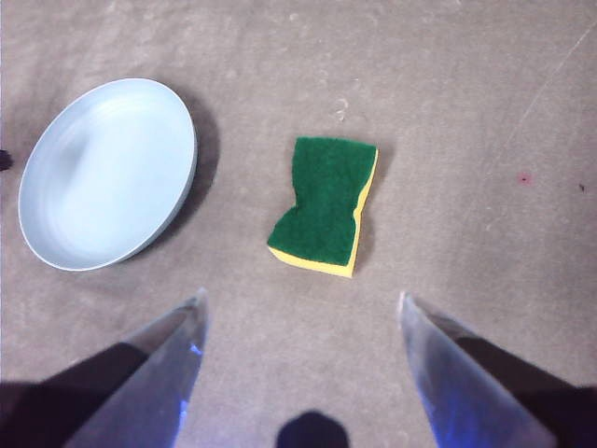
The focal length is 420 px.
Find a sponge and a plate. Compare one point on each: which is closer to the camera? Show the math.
Sponge: at (313, 237), depth ≈ 31.1 cm
Plate: at (108, 175), depth ≈ 42.5 cm
Compare the depths: 31.1 < 42.5
Closer to the camera: sponge
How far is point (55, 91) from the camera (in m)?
0.504
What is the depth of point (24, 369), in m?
0.391
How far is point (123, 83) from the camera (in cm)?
43.3
